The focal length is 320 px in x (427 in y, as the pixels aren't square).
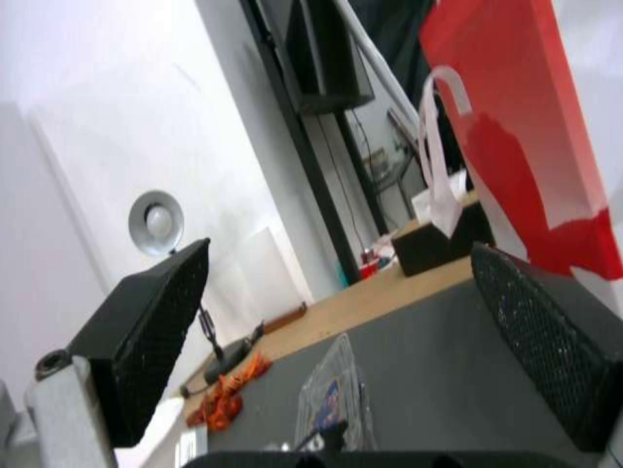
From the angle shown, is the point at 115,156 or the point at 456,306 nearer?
the point at 456,306

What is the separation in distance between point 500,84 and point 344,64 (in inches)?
46.08

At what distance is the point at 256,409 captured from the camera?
24.99 inches

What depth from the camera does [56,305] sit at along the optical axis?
1.20 m

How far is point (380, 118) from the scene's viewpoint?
2698mm

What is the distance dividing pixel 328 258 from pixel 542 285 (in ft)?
3.50

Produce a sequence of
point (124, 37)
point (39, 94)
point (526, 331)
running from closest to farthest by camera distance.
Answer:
point (526, 331)
point (124, 37)
point (39, 94)

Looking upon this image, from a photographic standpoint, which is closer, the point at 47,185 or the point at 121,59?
the point at 121,59

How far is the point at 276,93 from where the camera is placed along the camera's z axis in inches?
39.79

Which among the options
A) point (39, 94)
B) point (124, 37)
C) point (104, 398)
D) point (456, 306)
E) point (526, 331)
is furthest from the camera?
point (39, 94)

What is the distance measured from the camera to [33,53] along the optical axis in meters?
1.15

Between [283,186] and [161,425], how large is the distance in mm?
608

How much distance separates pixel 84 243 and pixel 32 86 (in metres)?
0.48

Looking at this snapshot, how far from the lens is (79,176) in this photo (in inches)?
48.98

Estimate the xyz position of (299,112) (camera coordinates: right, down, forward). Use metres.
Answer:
(-0.045, -0.306, 1.038)

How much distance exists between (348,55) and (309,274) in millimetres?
749

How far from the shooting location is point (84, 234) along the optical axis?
1.32 m

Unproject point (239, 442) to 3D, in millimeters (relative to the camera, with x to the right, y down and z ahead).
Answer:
(-131, 275, 559)

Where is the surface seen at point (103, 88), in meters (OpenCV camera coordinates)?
(-0.736, -0.390, 1.095)

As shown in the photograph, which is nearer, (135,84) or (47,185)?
(135,84)

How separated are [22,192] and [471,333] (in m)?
1.54

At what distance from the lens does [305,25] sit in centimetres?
104.8

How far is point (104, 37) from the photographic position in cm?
104.1
